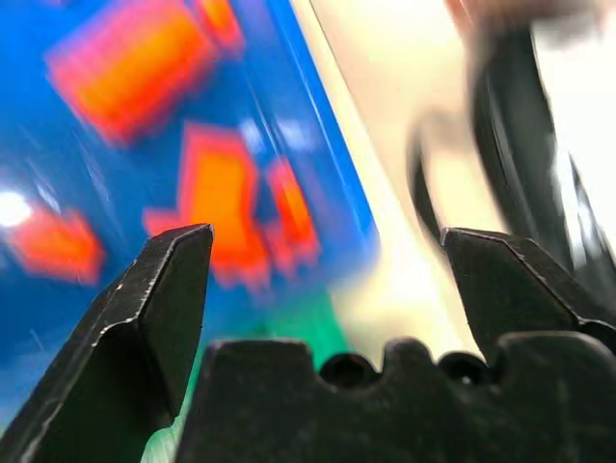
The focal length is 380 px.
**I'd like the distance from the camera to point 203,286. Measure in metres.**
0.090 metres.

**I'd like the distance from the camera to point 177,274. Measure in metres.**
0.071 metres.

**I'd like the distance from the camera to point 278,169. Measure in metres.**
0.206 metres.

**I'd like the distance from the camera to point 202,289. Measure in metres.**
0.090 metres.

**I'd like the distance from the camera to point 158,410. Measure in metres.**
0.066 metres.

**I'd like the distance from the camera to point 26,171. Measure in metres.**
0.181 metres.

